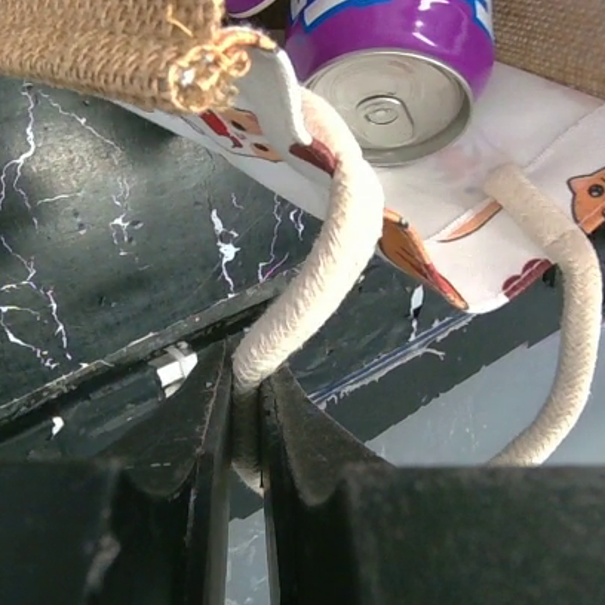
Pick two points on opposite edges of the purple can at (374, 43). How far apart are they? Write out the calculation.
Physical size ≈ 6.0 cm
Edge pixels: (286, 43), (493, 43)
Apparent size = 493 - 286 = 207 px
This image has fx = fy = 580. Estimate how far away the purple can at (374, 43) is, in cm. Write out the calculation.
Depth = focal length · physical size / apparent size = 580 · 6.0 / 207 = 16.8 cm
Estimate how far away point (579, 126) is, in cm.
17.7
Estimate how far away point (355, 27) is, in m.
0.160
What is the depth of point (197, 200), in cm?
24.9
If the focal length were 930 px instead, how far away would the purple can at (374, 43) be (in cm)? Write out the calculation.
Depth = focal length · physical size / apparent size = 930 · 6.0 / 207 = 27.0 cm
